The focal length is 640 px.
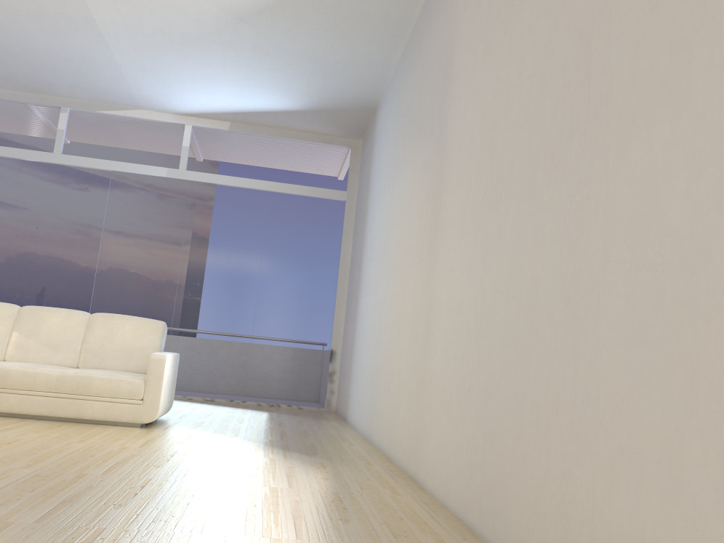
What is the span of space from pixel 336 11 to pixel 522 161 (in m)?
3.53

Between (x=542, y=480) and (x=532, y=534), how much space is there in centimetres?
19

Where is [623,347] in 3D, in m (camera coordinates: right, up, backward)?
(0.69, -0.20, -1.69)

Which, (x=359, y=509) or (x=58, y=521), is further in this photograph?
(x=359, y=509)

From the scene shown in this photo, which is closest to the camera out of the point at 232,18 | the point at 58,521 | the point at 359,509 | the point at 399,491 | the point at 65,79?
the point at 58,521

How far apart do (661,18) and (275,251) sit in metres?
6.91

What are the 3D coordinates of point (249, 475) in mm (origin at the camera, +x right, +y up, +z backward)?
(-593, -1075, -3406)

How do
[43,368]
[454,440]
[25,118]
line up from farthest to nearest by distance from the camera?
[25,118] → [43,368] → [454,440]

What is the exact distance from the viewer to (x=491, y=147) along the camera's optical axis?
3.01 meters

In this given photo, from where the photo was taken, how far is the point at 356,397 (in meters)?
6.42

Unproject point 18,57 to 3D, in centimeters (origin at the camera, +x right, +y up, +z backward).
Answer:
(-377, 235, -706)

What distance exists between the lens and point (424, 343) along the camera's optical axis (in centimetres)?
386

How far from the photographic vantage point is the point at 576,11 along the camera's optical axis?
2229 millimetres

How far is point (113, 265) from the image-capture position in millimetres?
8011

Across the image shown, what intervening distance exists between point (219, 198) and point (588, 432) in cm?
708

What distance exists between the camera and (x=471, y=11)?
12.0ft

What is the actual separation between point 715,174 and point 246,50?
5.68 m

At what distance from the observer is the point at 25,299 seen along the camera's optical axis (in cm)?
1241

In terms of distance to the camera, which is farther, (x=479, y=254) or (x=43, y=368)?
(x=43, y=368)

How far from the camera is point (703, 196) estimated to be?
56.7 inches

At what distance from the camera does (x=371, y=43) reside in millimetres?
6007

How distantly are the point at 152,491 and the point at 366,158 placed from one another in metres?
5.68

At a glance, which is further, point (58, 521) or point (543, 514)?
point (58, 521)
